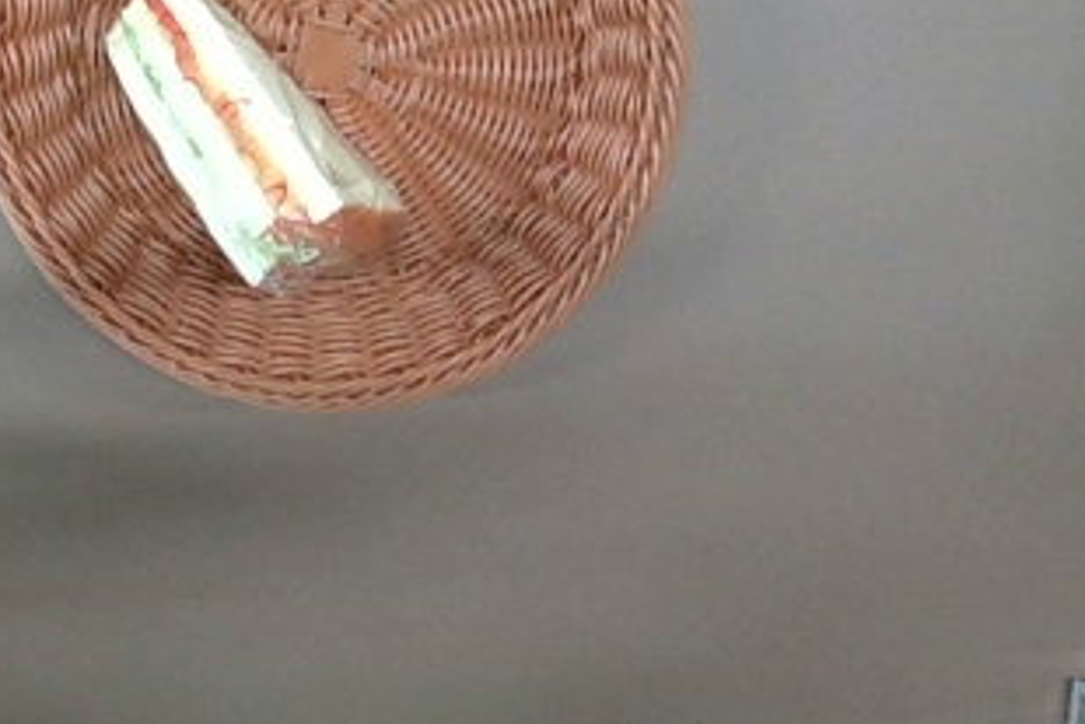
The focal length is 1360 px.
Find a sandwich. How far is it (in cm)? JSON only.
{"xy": [246, 131], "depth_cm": 51.4}
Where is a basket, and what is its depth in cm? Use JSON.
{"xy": [327, 43], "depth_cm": 58.6}
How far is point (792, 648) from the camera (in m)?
0.694
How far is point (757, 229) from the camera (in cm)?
63.2
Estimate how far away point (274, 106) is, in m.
0.515
